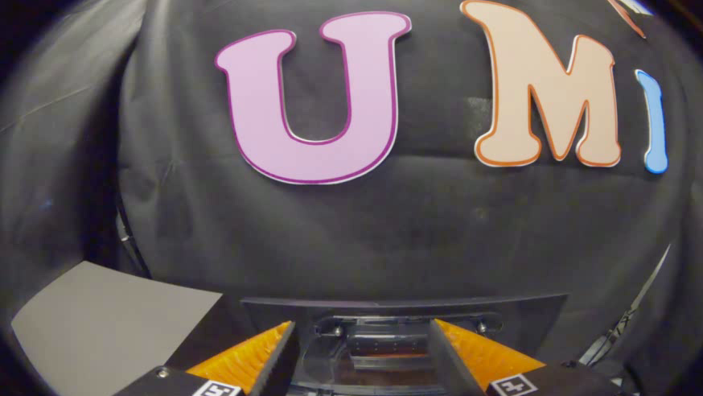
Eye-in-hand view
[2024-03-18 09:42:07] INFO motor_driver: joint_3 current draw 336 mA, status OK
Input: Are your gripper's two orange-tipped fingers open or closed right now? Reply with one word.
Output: Open
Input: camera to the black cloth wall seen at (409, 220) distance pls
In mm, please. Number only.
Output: 391
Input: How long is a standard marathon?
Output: A standard marathon is about 42.195 kilometres long, or roughly 26.2 miles.
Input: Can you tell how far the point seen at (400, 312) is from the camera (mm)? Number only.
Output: 220
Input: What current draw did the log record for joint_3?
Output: The log recorded a current draw of 336 mA for joint_3.
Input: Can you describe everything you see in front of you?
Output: I see a dark fabric backdrop with large colourful letters on it, including a purple U, a peach M and a narrow blue letter. Below them are a flat grey piece on the left and a dark, glossy item in the middle. My two gripper fingers, with orange tips, reach in from the bottom edge.
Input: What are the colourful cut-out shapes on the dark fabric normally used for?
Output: They are letters, normally used to spell out words or names as a decoration or sign.
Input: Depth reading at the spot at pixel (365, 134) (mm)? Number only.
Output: 355
